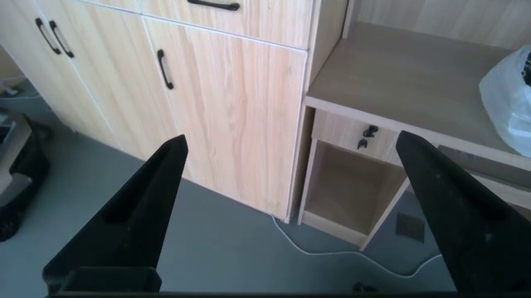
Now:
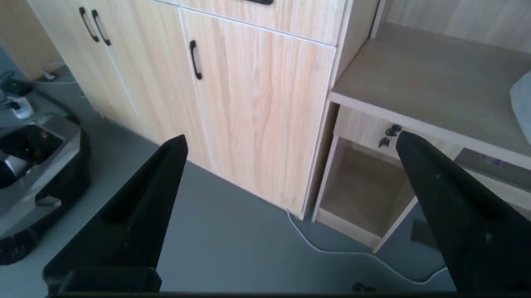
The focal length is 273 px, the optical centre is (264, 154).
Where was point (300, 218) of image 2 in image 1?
[286, 221]
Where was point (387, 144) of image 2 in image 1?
[365, 145]
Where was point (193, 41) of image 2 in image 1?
[161, 50]
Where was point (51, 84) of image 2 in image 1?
[15, 99]
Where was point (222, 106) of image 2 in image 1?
[197, 115]
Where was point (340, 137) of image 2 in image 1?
[319, 141]
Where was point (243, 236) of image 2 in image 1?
[229, 245]
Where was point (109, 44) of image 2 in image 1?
[72, 56]
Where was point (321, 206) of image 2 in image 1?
[306, 209]
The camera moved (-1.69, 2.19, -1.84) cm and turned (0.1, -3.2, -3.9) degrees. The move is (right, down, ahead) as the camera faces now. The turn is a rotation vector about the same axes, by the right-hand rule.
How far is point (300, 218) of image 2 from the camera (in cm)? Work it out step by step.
Match in image 1: (286, 221)
Lens distortion: small
Corrected for the turn = (286, 221) rotated by (-0.1, 3.2, 3.9) degrees = (297, 224)
Parallax in y = 224 - 218 = 6 px, too small to triangulate
Depth ≈ 110.0 cm
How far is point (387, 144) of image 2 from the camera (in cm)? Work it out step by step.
Match in image 1: (365, 145)
Lens distortion: small
Corrected for the turn = (365, 145) rotated by (-0.1, 3.2, 3.9) degrees = (383, 153)
Parallax in y = 153 - 144 = 9 px, too small to triangulate
Depth ≈ 65.7 cm
